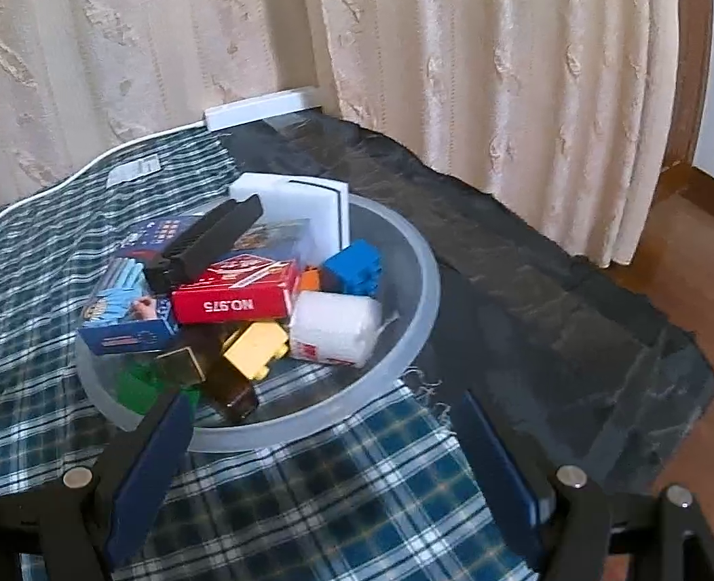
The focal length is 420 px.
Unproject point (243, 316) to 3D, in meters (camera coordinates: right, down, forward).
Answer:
(-0.054, 0.013, 0.195)

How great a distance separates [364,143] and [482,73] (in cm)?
39.6

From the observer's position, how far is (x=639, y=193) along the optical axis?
1118mm

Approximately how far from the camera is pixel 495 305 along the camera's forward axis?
0.833 ft

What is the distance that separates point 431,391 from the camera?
209mm

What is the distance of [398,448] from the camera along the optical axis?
18.4 cm

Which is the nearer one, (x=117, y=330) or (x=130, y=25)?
(x=117, y=330)

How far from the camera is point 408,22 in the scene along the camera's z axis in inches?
21.31

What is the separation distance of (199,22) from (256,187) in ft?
1.40

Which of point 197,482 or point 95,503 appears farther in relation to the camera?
point 197,482

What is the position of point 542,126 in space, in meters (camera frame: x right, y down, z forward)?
(0.428, -0.366, 0.829)

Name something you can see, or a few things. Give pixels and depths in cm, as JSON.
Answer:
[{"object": "bowl", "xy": [416, 259], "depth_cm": 25.0}]

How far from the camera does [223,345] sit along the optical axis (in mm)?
201

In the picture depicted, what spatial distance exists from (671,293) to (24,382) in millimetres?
1847

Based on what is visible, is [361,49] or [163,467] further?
[361,49]

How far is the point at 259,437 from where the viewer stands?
0.16m

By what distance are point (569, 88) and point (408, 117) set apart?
0.44m

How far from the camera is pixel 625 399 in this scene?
7.35 inches
